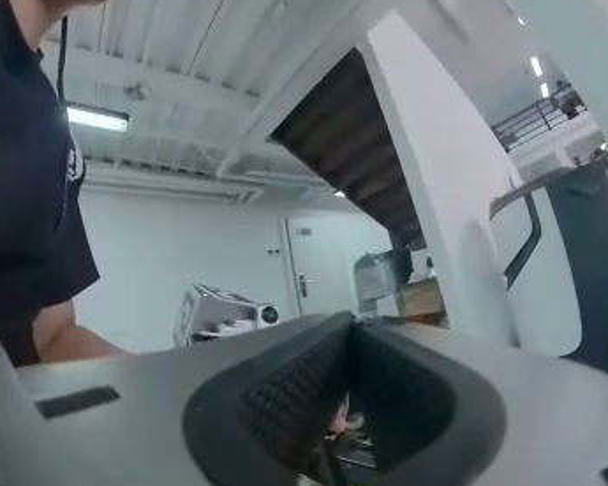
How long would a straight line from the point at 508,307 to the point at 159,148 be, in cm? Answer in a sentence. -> The distance separating the point at 508,307 and the point at 159,148 is roughly 341.5 cm.
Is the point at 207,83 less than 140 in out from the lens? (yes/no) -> Yes
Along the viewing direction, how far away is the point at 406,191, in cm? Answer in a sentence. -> The point at 406,191 sits 265.2 cm from the camera.
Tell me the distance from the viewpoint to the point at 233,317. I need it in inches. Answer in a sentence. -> In this image, the depth of the point at 233,317 is roughly 10.1 in.
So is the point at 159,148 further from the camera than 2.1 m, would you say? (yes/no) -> Yes
